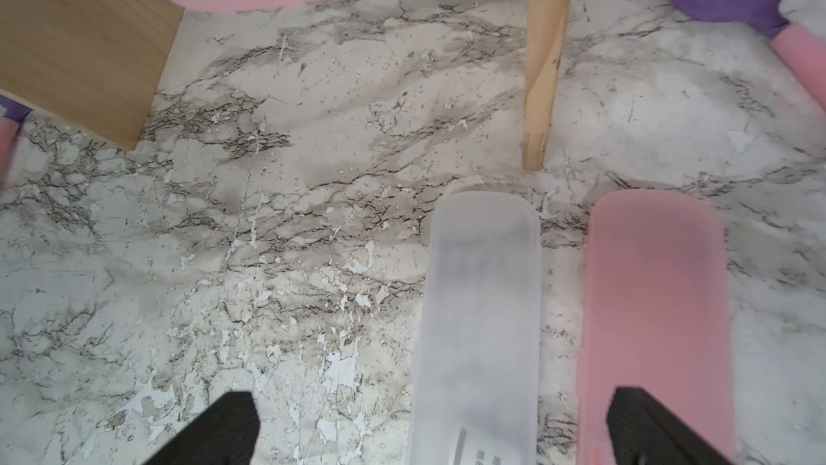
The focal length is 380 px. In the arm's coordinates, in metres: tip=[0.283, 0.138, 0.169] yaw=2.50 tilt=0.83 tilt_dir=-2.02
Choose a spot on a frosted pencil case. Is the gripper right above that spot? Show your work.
Frosted pencil case: pixel (476, 330)
Going straight down, the gripper lands at: (475, 372)
Error right in the picture ~ 0.001 m
Error up in the picture ~ 0.025 m
Picture right, in the arm's axes = (cos(yaw), sin(yaw)) = (cos(2.50), sin(2.50)) = (-0.801, 0.598)
Picture up, in the arm's axes = (-sin(yaw), cos(yaw)) = (-0.598, -0.801)
Move = error right * picture right + error up * picture up = 0.001 * (-0.801, 0.598) + 0.025 * (-0.598, -0.801) = (-0.016, -0.019) m
Target = tip + move = (0.283, 0.138) + (-0.016, -0.019) = (0.267, 0.119) m
Length of the move = sqrt((-0.016)**2 + (-0.019)**2) = 0.025 m
Lined up (within 0.02 m)? 0.025 >= 0.02, so no
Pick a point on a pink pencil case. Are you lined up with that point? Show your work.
Pink pencil case: pixel (656, 284)
Going straight down, the gripper lands at: (475, 372)
Error right in the picture ~ 0.114 m
Error up in the picture ~ 0.050 m
Picture right, in the arm's axes = (cos(yaw), sin(yaw)) = (cos(2.50), sin(2.50)) = (-0.801, 0.598)
Picture up, in the arm's axes = (-sin(yaw), cos(yaw)) = (-0.598, -0.801)
Move = error right * picture right + error up * picture up = 0.114 * (-0.801, 0.598) + 0.050 * (-0.598, -0.801) = (-0.121, 0.028) m
Target = tip + move = (0.283, 0.138) + (-0.121, 0.028) = (0.162, 0.166) m
Length of the move = sqrt((-0.121)**2 + 0.028**2) = 0.124 m
Lined up (within 0.02 m)? 0.124 >= 0.02, so no
